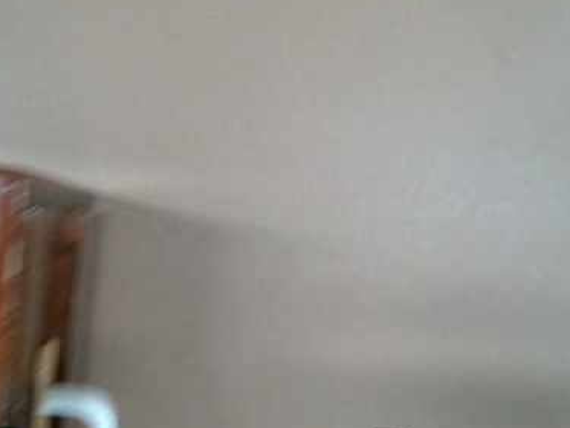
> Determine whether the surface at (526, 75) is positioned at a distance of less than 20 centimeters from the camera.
No
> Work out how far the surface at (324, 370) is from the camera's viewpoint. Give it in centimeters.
42.2
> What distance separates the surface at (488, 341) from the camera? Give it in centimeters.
44.6
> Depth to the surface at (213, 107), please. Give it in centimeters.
40.7
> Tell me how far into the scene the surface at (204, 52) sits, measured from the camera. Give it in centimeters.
40.6
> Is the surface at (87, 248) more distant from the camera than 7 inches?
Yes
